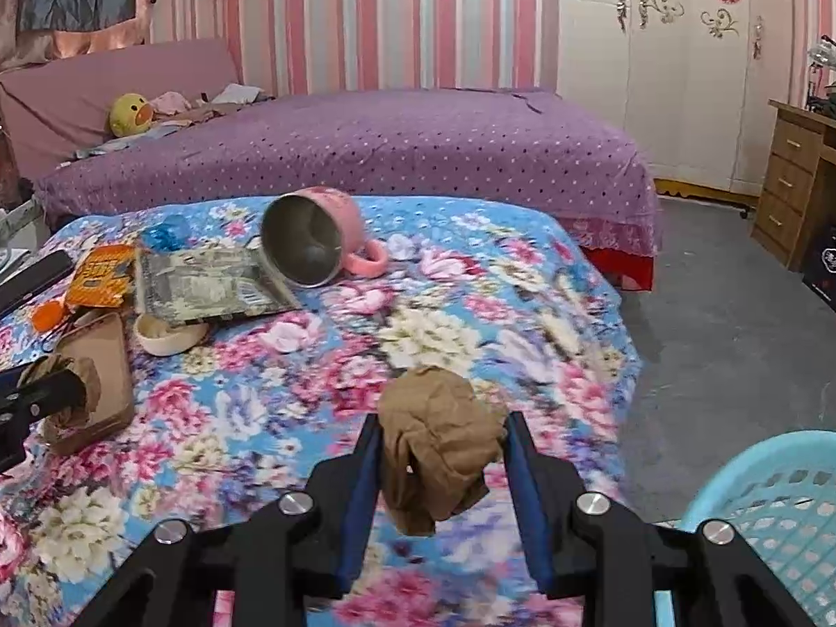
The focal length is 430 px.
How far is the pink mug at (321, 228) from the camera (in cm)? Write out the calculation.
Actual size: about 7.6 cm
Edges: (315, 186), (329, 281)
Size in pixels = sqrt((329 - 315)^2 + (281 - 186)^2) = 96 px
Distance from the camera = focal length * actual size / size in pixels = 430 * 7.6 / 96 = 34.0 cm
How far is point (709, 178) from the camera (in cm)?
215.7
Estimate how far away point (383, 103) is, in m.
1.58
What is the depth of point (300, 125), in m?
1.20
